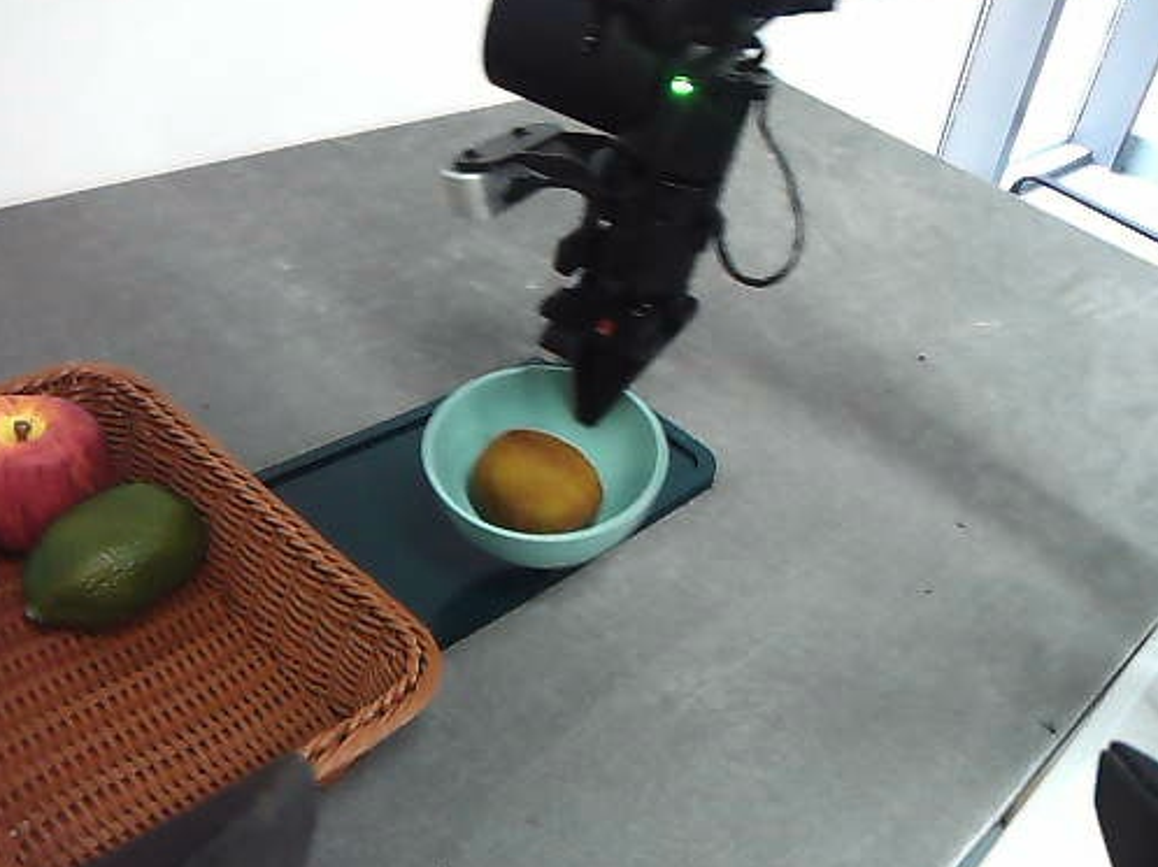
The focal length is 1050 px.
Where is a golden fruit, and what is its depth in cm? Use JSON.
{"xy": [533, 479], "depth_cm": 56.7}
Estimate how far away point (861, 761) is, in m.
0.527
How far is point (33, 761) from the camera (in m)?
0.442
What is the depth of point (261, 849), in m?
0.110
